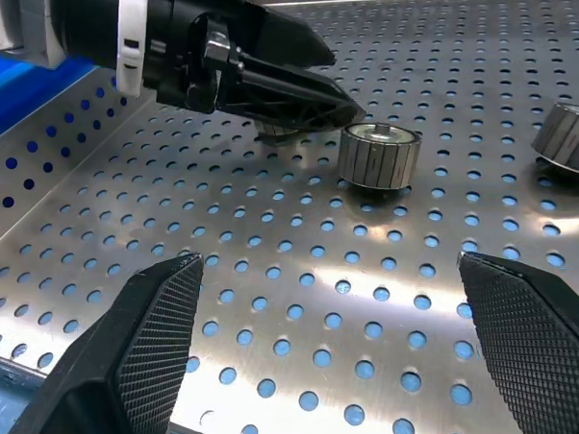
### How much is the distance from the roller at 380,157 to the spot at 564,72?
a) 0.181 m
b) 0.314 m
a

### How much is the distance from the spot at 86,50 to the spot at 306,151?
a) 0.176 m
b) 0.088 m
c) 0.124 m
c

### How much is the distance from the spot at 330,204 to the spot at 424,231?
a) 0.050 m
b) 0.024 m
a

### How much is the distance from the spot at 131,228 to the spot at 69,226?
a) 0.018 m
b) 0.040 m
b

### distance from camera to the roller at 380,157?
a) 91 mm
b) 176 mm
b

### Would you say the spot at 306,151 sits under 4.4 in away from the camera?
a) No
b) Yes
a

